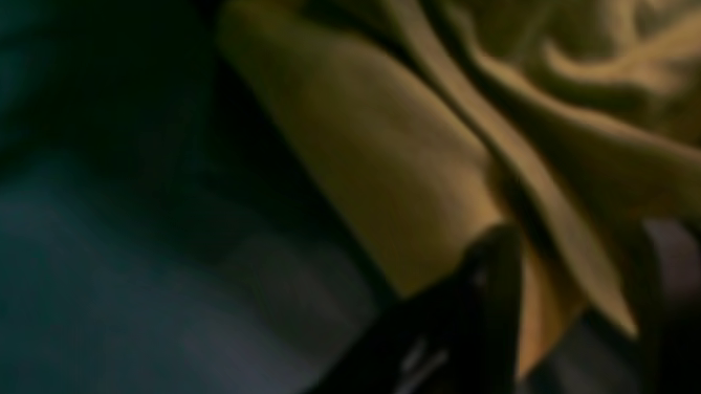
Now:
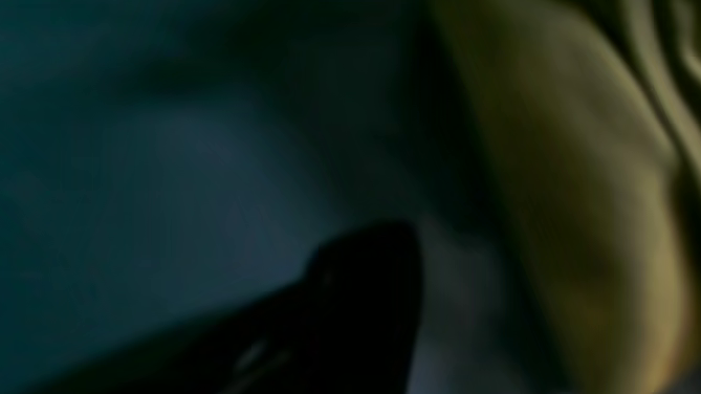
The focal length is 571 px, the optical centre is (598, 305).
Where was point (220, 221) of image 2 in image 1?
[64, 291]
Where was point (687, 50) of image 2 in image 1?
[476, 52]
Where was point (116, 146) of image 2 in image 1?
out of view
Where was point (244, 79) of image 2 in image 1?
[59, 154]
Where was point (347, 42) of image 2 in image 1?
[156, 99]
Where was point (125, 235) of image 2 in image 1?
out of view
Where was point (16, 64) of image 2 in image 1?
out of view
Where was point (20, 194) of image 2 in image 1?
out of view
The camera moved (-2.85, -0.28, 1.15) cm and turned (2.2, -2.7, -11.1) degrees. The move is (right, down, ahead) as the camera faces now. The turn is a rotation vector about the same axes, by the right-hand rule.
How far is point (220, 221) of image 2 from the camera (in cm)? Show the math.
Match in image 1: (64, 291)
Lens distortion: too large to triangulate
Depth ≈ 10.6 cm
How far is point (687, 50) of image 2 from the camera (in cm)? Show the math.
Match in image 1: (476, 52)
Lens distortion: small
Without the rotation = (476, 52) rotated by (-2.2, 2.7, 11.1) degrees = (553, 64)
Disparity in x = 553 - 687 = -134 px
Pixels from centre = 553 - 598 = -45 px
Depth = (focal length · move right - pixels from centre · move ahead) / disparity = (571 · (-2.85) - (-45) · 1.15) / (-134) = (-1627.35 - (-51.75)) / (-134) = -1575.6 / (-134) = 11.8 cm
